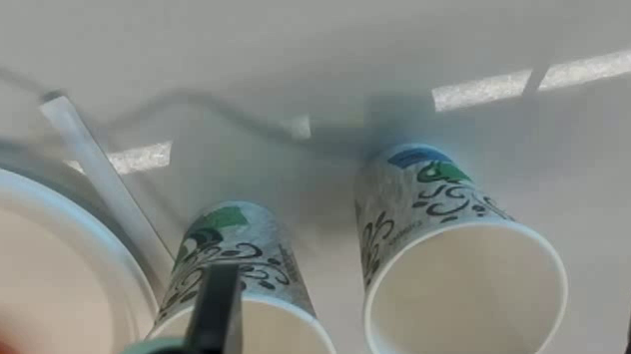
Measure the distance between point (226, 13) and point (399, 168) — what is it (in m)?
0.11

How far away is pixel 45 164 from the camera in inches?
14.70

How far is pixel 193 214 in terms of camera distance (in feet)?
1.29

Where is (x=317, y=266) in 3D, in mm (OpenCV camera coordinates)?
(1, 51, 415)

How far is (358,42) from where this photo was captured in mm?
358

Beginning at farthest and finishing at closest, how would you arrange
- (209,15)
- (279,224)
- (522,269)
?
(279,224), (209,15), (522,269)

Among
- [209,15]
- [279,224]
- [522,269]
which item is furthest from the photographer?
[279,224]

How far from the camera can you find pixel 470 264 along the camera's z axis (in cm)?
30.0

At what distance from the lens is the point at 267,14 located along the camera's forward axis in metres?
0.35

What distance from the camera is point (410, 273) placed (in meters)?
0.30

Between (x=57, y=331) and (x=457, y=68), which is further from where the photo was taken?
(x=57, y=331)

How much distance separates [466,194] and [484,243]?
31 millimetres

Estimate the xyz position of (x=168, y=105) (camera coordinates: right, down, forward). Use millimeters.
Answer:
(-73, -36, 364)

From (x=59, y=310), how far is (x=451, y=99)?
9.69 inches

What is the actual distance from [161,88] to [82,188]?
0.232ft

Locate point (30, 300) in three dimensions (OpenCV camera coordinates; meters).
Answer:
(-0.160, 0.070, 0.406)

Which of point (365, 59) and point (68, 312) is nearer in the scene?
point (365, 59)

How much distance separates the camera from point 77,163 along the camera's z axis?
374 mm

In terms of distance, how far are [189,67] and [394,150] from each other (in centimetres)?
11.2

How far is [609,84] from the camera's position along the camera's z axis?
0.38 m

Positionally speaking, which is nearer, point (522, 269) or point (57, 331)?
point (522, 269)

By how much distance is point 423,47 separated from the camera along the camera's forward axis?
362mm

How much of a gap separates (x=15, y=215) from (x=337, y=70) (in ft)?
0.61
